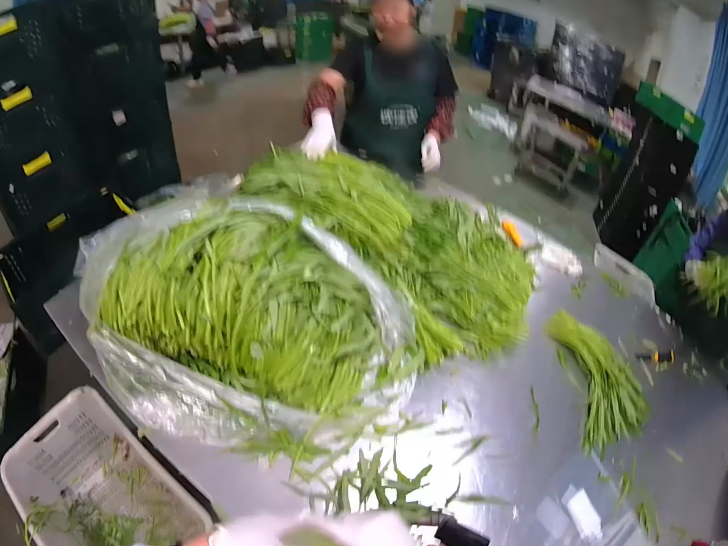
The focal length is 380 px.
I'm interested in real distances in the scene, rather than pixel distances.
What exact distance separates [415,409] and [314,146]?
0.77 meters

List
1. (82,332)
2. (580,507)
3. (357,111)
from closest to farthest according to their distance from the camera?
(580,507), (82,332), (357,111)

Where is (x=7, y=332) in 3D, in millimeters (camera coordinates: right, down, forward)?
(-1636, 251, 1141)

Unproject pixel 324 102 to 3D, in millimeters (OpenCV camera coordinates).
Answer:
(-113, -572, 1164)

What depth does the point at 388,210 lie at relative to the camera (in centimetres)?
96.2

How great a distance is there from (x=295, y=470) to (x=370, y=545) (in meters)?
0.30

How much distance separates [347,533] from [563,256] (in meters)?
1.14

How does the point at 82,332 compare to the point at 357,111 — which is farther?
the point at 357,111

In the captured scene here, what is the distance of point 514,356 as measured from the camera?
86.1cm

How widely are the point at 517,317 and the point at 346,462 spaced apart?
53.8 cm

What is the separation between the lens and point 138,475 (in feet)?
3.00

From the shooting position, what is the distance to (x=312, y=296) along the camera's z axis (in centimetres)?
69.2

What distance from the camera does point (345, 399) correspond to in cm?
70.4

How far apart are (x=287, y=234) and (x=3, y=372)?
148.5 centimetres

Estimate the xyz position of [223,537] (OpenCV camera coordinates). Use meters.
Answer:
(-0.138, 0.282, 0.307)

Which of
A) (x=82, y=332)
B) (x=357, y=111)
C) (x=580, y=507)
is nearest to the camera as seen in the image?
(x=580, y=507)

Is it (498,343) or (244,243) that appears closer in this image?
(244,243)

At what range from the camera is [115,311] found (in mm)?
584

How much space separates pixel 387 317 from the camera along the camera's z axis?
79.4cm

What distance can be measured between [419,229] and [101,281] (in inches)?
30.07

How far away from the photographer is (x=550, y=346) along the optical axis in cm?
89.7

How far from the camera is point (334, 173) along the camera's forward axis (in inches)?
38.58
